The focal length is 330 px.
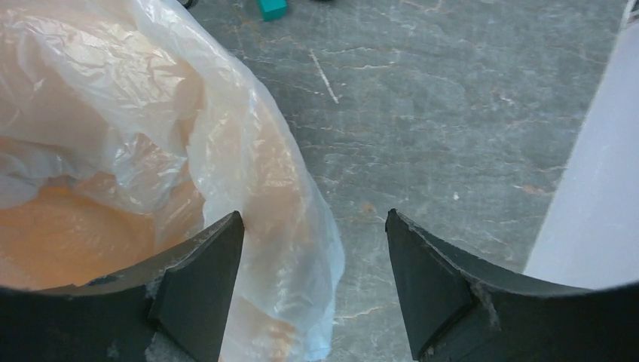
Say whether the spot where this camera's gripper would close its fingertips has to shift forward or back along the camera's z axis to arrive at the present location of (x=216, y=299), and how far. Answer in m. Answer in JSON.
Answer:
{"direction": "back", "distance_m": 0.042}

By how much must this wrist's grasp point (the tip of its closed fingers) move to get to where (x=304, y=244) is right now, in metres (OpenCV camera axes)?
(-0.004, 0.011, -0.007)

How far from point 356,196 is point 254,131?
0.908 feet

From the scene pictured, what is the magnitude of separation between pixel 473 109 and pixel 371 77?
14.8 cm

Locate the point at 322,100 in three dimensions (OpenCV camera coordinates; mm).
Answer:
(5, -97, 387)

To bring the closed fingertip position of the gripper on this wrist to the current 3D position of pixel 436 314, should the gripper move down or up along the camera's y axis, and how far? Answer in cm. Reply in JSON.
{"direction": "down", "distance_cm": 1.9}

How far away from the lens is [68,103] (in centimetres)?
19.6

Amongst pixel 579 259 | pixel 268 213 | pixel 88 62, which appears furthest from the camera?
pixel 579 259

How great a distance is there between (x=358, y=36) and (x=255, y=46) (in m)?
0.123

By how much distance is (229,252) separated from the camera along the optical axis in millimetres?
123

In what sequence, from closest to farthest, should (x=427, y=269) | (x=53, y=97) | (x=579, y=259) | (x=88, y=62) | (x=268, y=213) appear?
(x=427, y=269) < (x=268, y=213) < (x=88, y=62) < (x=53, y=97) < (x=579, y=259)

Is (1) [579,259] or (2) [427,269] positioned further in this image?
(1) [579,259]

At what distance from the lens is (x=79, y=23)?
16.4 cm

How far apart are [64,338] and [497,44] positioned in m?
0.515

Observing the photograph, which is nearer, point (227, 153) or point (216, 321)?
point (216, 321)

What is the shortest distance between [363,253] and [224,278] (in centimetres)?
31.3

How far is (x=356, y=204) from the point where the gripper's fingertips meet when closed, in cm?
26.0

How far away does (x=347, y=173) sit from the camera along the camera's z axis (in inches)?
15.74

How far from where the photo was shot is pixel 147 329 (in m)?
0.066

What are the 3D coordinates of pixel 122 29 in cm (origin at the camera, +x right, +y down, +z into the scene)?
(-10.0, -7.8, 16.4)

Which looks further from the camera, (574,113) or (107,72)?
(574,113)

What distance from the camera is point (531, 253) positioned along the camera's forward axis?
46.4cm

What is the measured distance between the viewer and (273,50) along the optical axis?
372 millimetres

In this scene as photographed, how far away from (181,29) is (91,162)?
0.168m

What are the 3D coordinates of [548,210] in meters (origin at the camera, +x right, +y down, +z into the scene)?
(0.332, 0.041, 0.465)

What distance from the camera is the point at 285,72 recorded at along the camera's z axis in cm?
37.7

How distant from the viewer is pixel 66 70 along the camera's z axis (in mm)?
171
